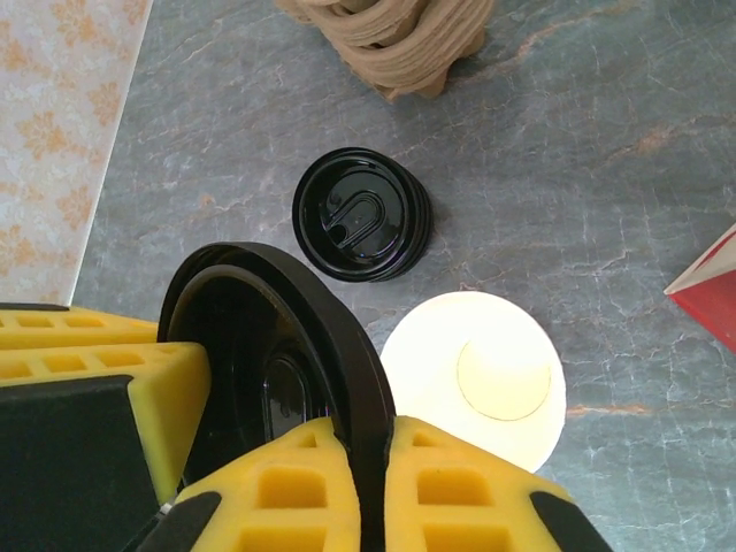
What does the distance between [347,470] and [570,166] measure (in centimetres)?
29.1

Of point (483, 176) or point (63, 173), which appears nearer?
point (483, 176)

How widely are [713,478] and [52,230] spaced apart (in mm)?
691

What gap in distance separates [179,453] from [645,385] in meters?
0.26

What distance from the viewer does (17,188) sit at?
1.706ft

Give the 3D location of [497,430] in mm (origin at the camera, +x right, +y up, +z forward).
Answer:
(81, -102, 290)

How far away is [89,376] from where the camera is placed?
0.311ft

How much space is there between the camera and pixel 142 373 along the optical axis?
4.01 inches

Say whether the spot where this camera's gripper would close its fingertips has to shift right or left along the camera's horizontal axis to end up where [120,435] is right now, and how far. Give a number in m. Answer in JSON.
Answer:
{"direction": "left", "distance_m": 0.054}

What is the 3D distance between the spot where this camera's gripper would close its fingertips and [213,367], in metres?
0.07

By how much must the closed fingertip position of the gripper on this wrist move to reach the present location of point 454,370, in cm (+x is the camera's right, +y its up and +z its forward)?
(5.6, -3.3, 21.6)

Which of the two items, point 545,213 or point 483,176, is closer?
point 545,213

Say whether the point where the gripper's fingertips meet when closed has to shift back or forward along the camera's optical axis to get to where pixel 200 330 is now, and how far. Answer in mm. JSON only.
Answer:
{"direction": "forward", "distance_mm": 39}

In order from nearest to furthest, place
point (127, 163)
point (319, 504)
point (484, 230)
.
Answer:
point (319, 504), point (484, 230), point (127, 163)

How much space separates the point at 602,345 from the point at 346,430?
9.81 inches

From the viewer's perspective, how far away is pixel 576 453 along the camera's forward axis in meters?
0.28

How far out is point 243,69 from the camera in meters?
0.45

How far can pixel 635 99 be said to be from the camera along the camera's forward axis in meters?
0.29

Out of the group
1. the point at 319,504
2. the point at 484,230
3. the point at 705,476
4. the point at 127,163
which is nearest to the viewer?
the point at 319,504

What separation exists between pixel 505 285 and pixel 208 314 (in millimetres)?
228

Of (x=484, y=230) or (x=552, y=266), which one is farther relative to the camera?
(x=484, y=230)

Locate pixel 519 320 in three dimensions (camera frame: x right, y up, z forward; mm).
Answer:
(65, -21, 199)

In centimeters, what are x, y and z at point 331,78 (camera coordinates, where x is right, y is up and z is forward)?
(-3.7, 17.3, 40.0)

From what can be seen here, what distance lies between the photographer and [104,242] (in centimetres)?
50.6

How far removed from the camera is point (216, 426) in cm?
13.7

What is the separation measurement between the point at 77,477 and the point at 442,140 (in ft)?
1.03

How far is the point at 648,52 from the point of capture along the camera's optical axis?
11.51 inches
